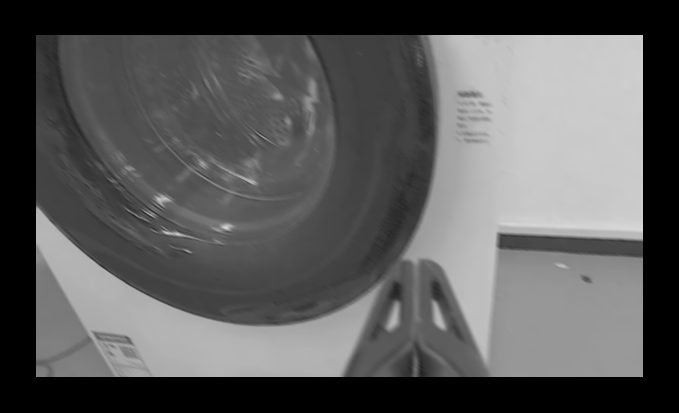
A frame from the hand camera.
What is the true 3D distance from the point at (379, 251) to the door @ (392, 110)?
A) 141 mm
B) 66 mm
A
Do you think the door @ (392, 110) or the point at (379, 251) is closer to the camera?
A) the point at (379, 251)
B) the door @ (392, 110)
B
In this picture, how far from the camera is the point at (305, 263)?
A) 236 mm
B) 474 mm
B
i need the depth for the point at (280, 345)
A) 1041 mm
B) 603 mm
B
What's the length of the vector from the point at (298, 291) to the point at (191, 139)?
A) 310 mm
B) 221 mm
B
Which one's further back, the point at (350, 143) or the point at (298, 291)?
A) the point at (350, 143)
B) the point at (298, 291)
B
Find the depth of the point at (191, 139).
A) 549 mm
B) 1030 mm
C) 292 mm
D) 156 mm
A
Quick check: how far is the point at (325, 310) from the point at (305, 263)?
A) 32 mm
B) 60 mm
B
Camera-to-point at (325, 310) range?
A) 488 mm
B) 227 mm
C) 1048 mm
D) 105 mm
A
